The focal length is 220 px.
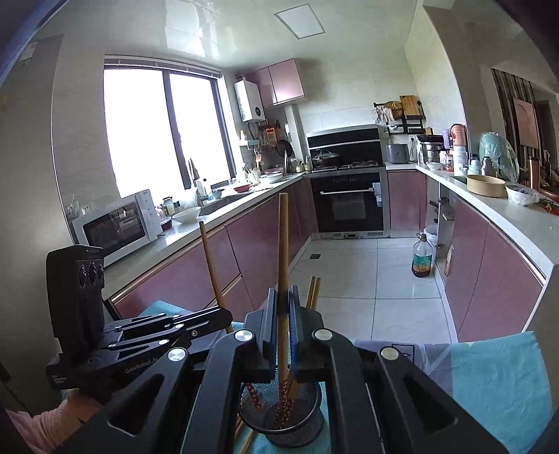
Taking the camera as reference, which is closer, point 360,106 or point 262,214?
point 262,214

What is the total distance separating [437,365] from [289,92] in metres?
2.814

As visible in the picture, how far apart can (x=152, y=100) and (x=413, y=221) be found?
280.3cm

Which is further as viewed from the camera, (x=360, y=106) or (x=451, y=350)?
(x=360, y=106)

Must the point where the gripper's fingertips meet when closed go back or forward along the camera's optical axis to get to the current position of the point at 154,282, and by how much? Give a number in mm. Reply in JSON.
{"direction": "forward", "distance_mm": 614}

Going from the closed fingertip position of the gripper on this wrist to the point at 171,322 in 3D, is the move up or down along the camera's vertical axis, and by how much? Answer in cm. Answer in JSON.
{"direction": "down", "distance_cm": 3.9}

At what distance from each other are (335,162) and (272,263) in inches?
55.77

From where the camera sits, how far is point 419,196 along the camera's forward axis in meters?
1.855

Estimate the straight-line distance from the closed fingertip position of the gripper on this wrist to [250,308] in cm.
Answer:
131.5

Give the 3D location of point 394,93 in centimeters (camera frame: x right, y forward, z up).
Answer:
(136.2, 186.2, 180.1)

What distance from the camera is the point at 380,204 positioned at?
2.083m

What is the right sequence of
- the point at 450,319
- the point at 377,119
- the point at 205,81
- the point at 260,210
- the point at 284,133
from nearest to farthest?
1. the point at 450,319
2. the point at 260,210
3. the point at 205,81
4. the point at 377,119
5. the point at 284,133

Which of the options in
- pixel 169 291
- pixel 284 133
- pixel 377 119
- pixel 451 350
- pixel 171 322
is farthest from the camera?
pixel 284 133

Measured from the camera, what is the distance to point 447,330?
923mm

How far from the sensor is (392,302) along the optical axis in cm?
132.2

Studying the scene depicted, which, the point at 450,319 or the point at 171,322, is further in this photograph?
the point at 450,319

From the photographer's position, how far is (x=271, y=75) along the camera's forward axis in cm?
212.3

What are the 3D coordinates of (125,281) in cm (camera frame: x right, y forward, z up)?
(-57.4, 62.5, -14.5)

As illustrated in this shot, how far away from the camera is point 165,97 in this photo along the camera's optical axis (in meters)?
1.400

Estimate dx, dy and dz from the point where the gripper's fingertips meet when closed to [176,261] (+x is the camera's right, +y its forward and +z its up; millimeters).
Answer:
(-463, 732, -47)

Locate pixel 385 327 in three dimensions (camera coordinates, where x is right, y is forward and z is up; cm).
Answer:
(63.8, 114.7, -52.9)

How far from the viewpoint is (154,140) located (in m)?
1.403

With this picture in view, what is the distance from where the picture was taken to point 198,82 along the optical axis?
1.734 m

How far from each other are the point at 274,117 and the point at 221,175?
1.155 metres

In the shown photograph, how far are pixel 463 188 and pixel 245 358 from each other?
3.863 feet

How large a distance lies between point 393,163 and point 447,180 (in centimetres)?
112.4

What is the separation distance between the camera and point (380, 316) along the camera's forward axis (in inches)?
48.91
